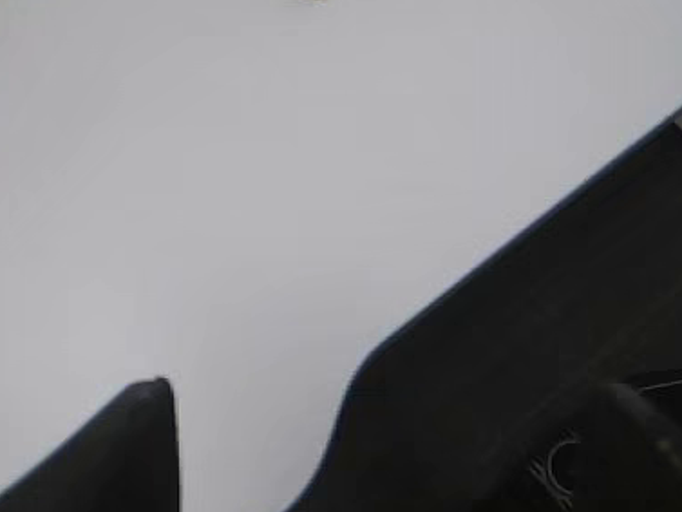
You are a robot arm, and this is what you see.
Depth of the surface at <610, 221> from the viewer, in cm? ~112 cm
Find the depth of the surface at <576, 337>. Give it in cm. ~106 cm
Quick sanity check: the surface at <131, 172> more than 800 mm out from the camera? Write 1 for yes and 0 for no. 0
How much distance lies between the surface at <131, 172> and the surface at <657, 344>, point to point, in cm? ~86 cm
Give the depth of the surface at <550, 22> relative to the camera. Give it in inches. ~15 in
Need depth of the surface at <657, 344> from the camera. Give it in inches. ~42 in
